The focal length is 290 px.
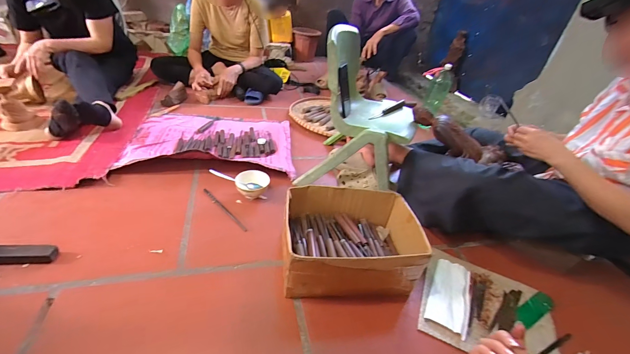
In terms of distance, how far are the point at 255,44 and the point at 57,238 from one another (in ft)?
4.73

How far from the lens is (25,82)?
1271mm

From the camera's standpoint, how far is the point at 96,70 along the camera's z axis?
1319 mm

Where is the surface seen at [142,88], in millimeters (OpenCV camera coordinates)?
(-944, -487, 1599)

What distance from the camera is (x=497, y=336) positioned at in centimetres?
41.2

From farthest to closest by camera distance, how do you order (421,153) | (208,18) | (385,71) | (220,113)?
(385,71)
(208,18)
(220,113)
(421,153)

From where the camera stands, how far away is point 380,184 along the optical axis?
3.095 ft

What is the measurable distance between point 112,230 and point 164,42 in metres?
2.00

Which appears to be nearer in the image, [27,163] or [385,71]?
[27,163]

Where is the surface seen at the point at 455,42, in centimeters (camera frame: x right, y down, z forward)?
(100.6, -96.6, 209.5)

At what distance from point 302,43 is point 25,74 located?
189.1cm

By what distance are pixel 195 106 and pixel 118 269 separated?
1009 millimetres

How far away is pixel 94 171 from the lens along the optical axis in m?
0.94

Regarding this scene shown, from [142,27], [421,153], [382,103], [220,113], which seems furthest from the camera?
[142,27]

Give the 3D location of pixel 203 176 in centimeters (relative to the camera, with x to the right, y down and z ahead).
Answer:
(-38.3, -0.2, 100.4)

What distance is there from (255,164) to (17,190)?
2.289 feet

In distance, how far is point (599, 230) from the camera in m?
0.74

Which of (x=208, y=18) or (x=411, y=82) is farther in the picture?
(x=411, y=82)

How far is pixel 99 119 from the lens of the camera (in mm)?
1104

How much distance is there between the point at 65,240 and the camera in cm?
73.0

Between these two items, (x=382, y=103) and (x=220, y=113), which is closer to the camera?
(x=382, y=103)

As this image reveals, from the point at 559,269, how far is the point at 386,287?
0.60m

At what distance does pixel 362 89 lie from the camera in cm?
191.3
